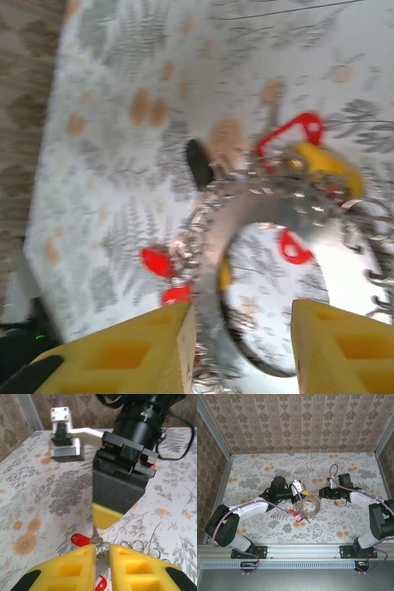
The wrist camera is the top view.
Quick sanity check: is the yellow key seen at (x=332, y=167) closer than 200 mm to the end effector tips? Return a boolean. true
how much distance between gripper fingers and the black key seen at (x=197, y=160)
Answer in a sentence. The fingertips are 179 mm from the black key seen at (x=197, y=160).
